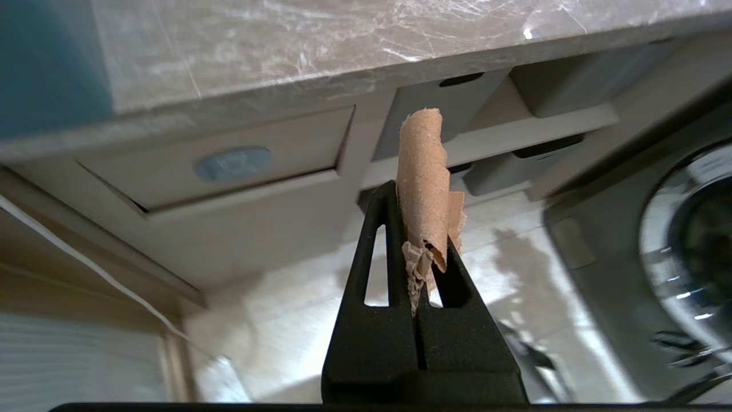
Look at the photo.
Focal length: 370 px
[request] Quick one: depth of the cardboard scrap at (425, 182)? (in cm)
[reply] 8.5 cm
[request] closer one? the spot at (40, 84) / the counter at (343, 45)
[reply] the spot at (40, 84)
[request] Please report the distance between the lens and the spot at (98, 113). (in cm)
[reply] 27.7 cm
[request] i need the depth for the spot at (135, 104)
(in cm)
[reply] 29.1 cm
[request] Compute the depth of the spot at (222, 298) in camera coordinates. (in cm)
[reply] 108.2 cm
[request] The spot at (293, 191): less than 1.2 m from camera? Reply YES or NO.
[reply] YES
